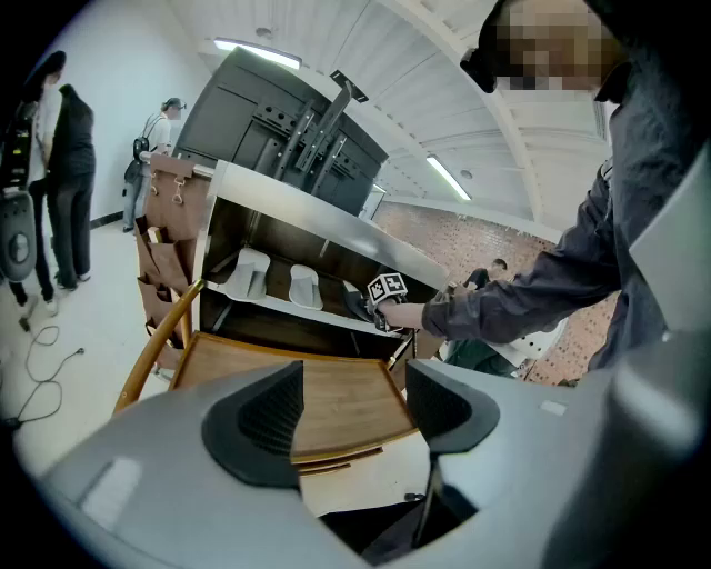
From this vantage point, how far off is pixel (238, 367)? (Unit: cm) 36.0 cm
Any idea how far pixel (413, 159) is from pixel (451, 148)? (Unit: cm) 106.3 cm
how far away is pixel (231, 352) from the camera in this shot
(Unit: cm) 38.1 cm
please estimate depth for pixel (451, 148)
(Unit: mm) 2278 mm
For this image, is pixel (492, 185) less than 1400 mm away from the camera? no
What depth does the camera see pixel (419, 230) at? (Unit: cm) 423.7 cm
